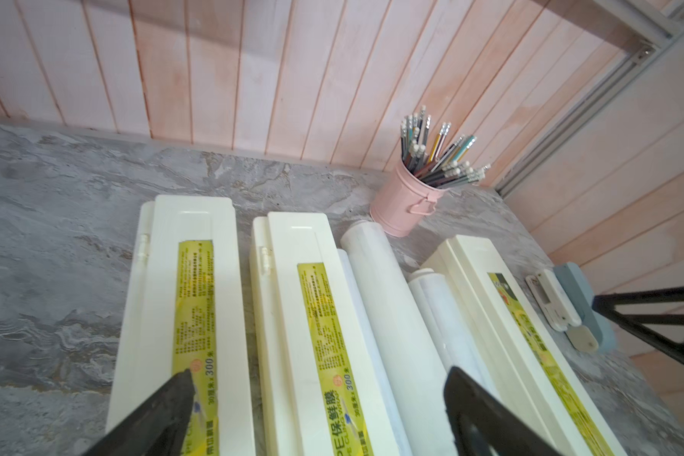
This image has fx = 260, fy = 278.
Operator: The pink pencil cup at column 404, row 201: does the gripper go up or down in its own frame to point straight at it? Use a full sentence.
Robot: In gripper coordinates, pointing straight at the pink pencil cup at column 404, row 201 requires the gripper to move down.
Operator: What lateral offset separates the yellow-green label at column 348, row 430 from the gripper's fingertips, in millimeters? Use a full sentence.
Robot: The left/right displacement of the yellow-green label at column 348, row 430 relative to the tool tip is 23 mm to the right.
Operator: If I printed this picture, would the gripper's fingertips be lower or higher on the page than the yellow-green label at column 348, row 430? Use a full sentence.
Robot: In the picture, the gripper's fingertips appear higher than the yellow-green label at column 348, row 430.
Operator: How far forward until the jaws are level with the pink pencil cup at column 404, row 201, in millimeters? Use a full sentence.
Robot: To be level with the pink pencil cup at column 404, row 201, the gripper must still advance 335 mm.
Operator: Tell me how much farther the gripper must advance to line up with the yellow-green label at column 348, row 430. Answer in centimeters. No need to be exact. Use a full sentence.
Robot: The axial distance from the jaws to the yellow-green label at column 348, row 430 is 5 cm.
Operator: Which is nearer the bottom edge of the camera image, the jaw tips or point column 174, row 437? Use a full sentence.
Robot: Point column 174, row 437 is nearer the bottom of the camera image than the jaw tips.
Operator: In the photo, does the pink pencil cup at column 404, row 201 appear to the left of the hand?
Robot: No.
